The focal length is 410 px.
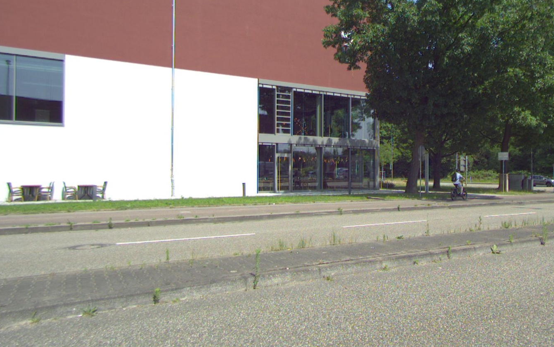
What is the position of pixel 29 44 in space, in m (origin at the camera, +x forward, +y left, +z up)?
(21.42, 12.26, 6.20)

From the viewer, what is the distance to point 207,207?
15316 millimetres

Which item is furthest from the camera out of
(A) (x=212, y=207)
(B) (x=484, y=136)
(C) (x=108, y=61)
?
(B) (x=484, y=136)

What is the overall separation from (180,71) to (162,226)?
48.8 feet

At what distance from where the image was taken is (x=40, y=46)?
2160 cm

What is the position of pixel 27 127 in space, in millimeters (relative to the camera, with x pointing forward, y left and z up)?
(21447, 12310, 2218)

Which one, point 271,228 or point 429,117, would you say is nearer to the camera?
point 271,228

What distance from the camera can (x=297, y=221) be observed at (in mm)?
12075

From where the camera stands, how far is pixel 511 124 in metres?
37.4

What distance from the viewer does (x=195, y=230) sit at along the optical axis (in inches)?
415

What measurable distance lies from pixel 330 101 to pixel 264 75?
26.9 ft

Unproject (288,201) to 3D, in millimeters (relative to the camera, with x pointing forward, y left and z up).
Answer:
(17674, -544, -1148)

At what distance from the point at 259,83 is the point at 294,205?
12.9 metres

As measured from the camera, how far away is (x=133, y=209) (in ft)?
47.8

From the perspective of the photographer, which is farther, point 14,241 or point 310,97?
point 310,97

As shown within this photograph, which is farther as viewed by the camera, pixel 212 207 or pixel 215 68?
pixel 215 68

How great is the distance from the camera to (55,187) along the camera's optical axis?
22.0 m

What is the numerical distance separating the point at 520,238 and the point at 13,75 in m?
23.1

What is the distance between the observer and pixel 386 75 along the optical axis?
21.6m

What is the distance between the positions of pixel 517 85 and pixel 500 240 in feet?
59.0

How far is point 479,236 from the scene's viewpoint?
7.11m

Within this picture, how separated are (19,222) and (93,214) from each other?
202 centimetres

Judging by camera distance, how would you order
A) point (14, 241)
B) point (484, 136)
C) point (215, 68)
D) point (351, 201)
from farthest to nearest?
1. point (484, 136)
2. point (215, 68)
3. point (351, 201)
4. point (14, 241)
